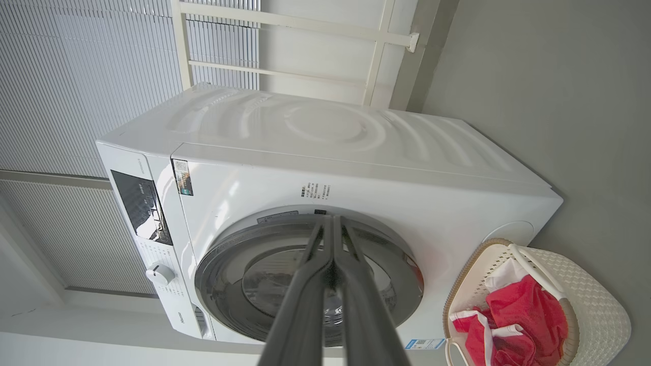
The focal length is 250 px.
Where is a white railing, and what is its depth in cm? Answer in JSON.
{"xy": [378, 36], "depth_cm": 113.3}
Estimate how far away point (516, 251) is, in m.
0.416
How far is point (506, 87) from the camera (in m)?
0.661
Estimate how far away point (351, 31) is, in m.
1.129
